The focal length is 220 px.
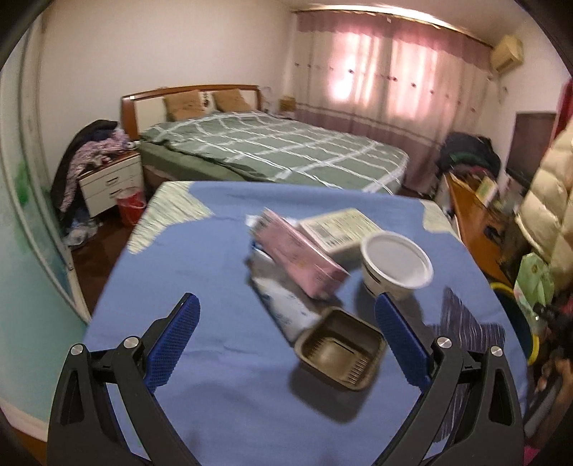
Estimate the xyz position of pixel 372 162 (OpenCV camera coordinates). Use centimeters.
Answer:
(60.0, -50.2, 136.0)

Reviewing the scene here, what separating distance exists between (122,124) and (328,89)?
275.1 cm

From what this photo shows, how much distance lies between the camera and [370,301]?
0.242 m

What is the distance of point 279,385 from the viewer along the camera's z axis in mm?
159

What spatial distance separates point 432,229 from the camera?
14.91 inches

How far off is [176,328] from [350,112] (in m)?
3.342

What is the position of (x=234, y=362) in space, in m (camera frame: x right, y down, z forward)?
(-0.045, 0.114, 0.172)

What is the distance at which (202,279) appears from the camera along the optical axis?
247mm

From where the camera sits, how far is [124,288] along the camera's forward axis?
21.5 centimetres

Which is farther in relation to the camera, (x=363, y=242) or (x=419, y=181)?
(x=419, y=181)

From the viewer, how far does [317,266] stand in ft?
0.686

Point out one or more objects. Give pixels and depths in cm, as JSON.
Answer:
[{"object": "bench", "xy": [222, 343], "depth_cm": 18.6}]

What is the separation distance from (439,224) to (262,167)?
33.17 inches

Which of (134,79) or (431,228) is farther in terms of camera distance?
(134,79)

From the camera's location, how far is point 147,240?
11.31 inches

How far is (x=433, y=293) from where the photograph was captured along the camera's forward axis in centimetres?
25.4

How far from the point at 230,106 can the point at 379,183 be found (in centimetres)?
206.7

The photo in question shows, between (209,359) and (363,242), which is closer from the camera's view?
(209,359)
